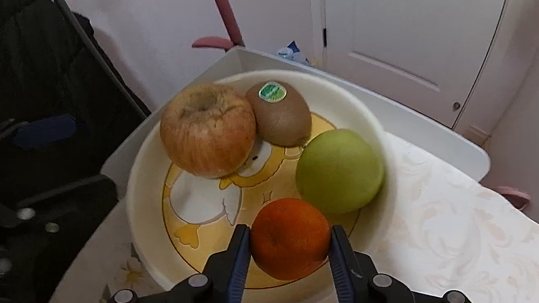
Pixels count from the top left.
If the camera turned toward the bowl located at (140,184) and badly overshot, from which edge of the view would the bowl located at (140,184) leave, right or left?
right

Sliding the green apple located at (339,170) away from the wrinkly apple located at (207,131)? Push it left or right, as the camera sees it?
right

